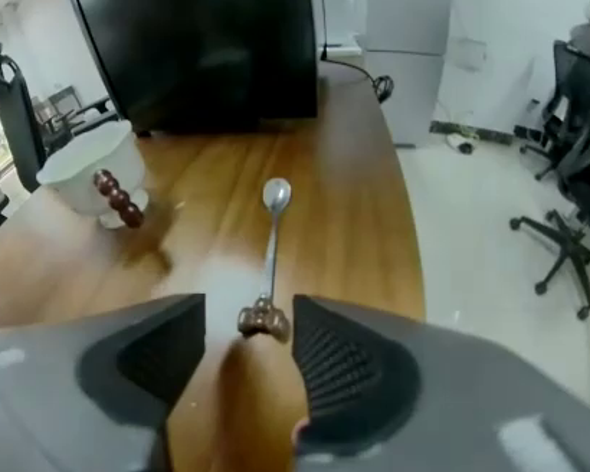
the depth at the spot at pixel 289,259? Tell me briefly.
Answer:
Approximately 164 millimetres.
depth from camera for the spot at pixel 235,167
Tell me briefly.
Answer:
Estimated at 237 millimetres.
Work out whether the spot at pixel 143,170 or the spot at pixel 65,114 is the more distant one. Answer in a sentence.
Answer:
I'd go with the spot at pixel 65,114.
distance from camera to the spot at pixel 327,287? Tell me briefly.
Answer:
Roughly 151 millimetres from the viewpoint.
